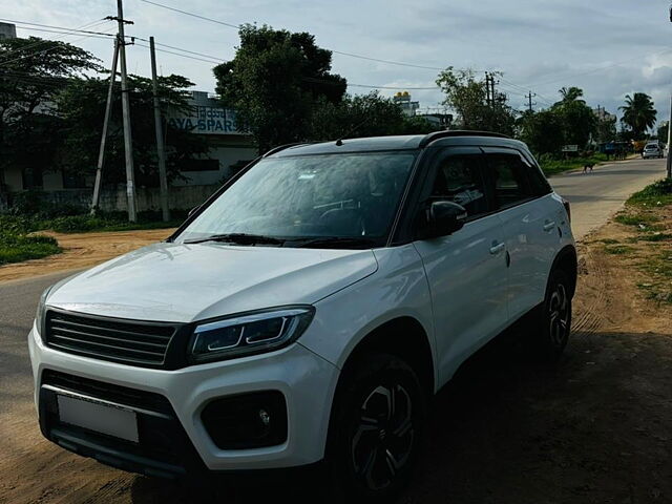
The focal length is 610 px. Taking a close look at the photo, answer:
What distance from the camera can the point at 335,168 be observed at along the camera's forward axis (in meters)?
3.63

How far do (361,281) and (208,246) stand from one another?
41.4 inches

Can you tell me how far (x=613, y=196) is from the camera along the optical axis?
21078mm

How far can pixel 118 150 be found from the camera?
24.9 meters

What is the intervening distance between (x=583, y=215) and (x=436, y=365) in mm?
14135

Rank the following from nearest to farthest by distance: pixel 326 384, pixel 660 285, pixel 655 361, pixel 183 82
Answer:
pixel 326 384
pixel 655 361
pixel 660 285
pixel 183 82

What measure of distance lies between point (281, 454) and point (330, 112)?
88.4 ft

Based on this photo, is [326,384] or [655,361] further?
[655,361]

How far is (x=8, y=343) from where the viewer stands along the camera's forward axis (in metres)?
5.77

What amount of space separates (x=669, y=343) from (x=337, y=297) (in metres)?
3.86

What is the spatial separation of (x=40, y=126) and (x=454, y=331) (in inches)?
1132

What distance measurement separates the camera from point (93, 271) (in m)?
3.07

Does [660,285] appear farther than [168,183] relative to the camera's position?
No

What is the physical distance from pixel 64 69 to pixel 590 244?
27.5m

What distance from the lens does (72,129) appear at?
2553 cm

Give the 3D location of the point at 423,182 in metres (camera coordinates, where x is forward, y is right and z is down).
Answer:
(3.30, 0.48, -0.38)

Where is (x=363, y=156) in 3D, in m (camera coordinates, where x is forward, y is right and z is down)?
(3.62, 0.17, -0.56)

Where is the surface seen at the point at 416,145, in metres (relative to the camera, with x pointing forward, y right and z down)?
(3.51, 0.46, -0.62)

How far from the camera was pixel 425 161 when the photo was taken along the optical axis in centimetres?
340

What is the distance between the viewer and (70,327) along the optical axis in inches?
101

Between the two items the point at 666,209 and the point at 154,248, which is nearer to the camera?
the point at 154,248

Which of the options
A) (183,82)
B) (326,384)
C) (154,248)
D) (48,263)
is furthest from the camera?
(183,82)

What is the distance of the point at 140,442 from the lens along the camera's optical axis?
7.70ft
